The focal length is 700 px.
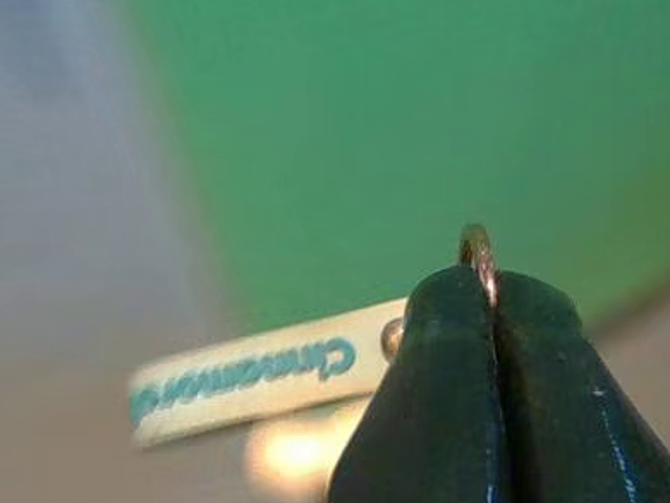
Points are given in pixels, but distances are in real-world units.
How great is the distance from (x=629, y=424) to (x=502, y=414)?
0.012m

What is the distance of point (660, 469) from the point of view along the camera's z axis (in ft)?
0.192

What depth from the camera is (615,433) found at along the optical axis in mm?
60

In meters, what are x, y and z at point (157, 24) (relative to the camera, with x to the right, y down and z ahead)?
(-0.050, -0.065, 0.207)

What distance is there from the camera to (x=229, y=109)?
0.751 ft

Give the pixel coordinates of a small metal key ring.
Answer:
(478,249)

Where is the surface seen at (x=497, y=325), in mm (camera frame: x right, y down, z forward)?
(19, 9, 81)

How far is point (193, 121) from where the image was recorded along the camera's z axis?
0.742ft

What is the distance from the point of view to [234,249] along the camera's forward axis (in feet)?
0.843

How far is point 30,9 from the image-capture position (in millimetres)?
198

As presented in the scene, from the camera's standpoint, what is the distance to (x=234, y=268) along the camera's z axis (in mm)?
262

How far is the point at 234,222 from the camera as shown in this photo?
25.1 centimetres

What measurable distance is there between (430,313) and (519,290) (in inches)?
0.54
